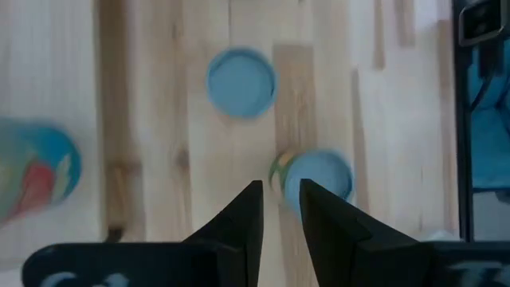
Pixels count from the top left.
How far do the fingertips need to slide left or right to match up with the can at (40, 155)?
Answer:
5.5 inches left
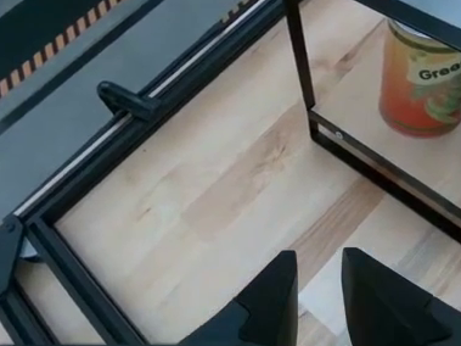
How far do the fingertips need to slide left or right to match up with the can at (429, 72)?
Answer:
3.2 inches right
